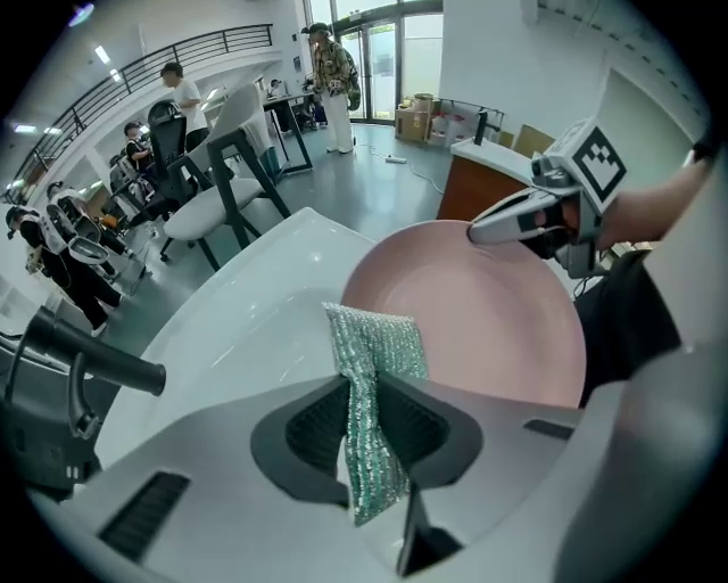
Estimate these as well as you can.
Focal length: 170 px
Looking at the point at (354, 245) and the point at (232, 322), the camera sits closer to the point at (232, 322).
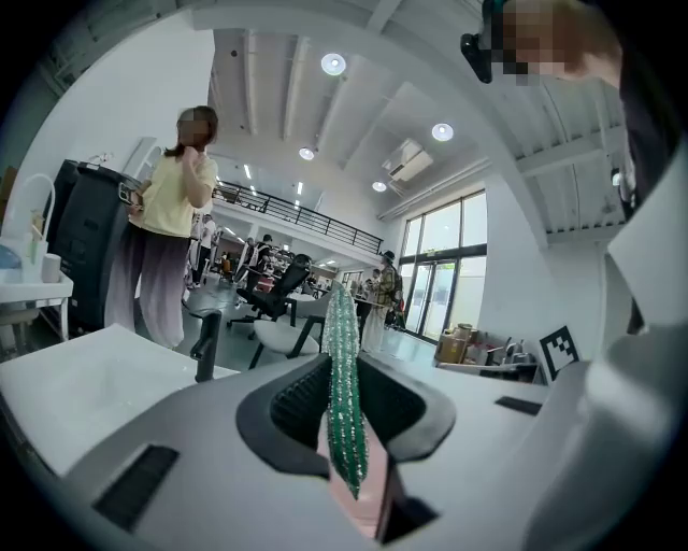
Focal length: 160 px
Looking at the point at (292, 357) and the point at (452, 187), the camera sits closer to the point at (292, 357).
